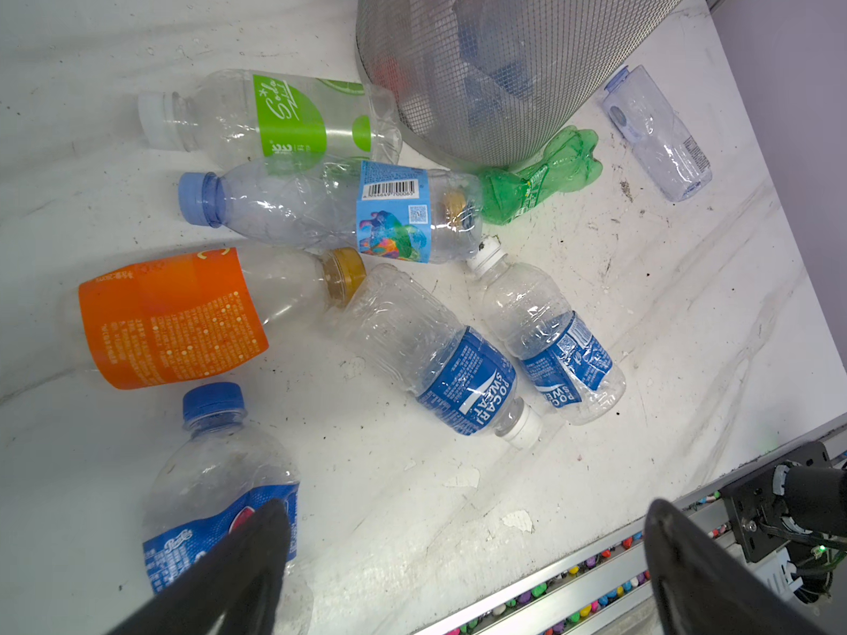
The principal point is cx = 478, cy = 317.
<question>Measured from the gripper fingertips, where does the bright-labelled bottle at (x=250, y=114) sit? Use millimetres and the camera axes x right, y forward, z up, and give x, y, z.</question>
<answer>-143, 142, 173</answer>
